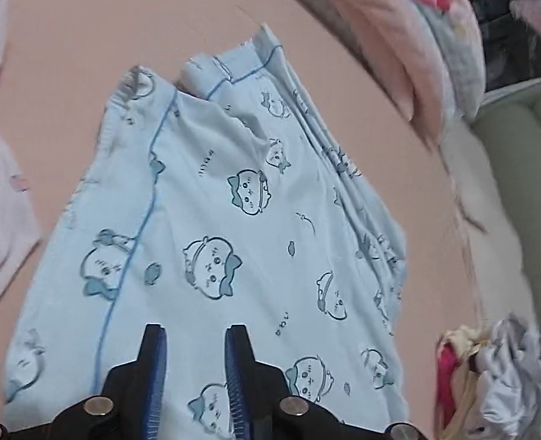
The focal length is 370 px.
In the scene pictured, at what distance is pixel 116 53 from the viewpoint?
0.263 m

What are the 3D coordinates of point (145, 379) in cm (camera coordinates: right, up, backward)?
(-3.0, -4.1, -8.3)

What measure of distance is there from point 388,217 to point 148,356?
0.361 meters

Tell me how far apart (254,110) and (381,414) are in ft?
1.003

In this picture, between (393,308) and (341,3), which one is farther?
(341,3)

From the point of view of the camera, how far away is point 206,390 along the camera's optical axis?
0.183 metres

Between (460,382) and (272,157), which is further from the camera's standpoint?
(460,382)

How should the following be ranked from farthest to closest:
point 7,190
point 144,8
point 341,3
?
point 341,3 → point 144,8 → point 7,190

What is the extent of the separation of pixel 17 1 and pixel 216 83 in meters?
0.189

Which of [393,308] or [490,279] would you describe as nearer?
[393,308]

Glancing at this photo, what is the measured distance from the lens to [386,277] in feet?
1.196

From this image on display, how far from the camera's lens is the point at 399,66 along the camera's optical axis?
0.749m

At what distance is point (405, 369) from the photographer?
375 millimetres

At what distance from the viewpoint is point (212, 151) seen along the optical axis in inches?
10.40

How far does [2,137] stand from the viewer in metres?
0.168

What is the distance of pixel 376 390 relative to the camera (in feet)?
0.928

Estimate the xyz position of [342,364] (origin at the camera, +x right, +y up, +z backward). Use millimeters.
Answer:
(60, -111, -269)

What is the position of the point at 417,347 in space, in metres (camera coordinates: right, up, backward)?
(0.191, -0.154, -0.415)

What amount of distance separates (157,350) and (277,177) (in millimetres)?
235

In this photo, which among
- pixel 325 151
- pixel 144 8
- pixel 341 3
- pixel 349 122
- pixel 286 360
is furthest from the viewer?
pixel 341 3

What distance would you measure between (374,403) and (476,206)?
2.701 ft

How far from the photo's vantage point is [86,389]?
14.0cm

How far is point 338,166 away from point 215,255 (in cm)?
21.5
